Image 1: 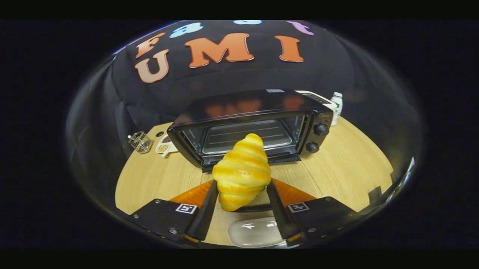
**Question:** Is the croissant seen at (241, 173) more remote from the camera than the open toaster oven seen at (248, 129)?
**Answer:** Nope.

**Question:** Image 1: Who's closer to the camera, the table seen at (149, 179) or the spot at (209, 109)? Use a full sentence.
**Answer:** The table seen at (149, 179) and the spot at (209, 109) differ in depth, and the closer of them is the spot at (209, 109).

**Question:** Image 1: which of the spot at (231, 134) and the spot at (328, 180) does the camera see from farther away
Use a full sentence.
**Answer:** Of the pair the spot at (231, 134) and the spot at (328, 180), the one farther out is the spot at (231, 134).

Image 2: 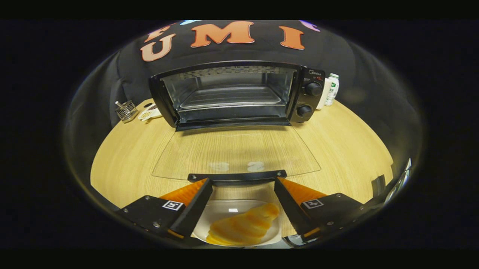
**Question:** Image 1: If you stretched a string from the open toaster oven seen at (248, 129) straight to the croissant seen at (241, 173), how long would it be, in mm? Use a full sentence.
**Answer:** distance from the open toaster oven seen at (248, 129) to the croissant seen at (241, 173) is roughly 299 mm

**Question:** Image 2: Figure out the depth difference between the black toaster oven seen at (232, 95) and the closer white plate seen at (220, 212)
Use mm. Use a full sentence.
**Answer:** Relative to the camera, the black toaster oven seen at (232, 95) is deeper than the white plate seen at (220, 212) by 175 mm.

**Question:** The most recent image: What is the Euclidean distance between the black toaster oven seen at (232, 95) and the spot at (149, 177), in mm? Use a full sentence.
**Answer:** The distance from the black toaster oven seen at (232, 95) to the spot at (149, 177) is 326 mm.

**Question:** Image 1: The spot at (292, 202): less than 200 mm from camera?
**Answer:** Yep.

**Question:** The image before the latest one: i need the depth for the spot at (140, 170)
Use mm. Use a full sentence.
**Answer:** Along the camera's viewing axis, the spot at (140, 170) is 378 mm out.

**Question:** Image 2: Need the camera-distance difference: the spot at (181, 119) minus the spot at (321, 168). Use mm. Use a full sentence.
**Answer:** Subtracting the depth of the spot at (321, 168) from that of the spot at (181, 119) gives 73 mm.

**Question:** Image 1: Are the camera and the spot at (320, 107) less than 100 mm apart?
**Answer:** Nope.

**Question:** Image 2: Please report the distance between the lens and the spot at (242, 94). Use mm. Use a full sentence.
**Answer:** The spot at (242, 94) lies at roughly 328 mm from the camera.

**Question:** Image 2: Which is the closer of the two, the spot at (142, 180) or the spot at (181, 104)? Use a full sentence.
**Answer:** Weighing the spot at (142, 180) against the spot at (181, 104) for camera distance, the nearer is the spot at (142, 180).

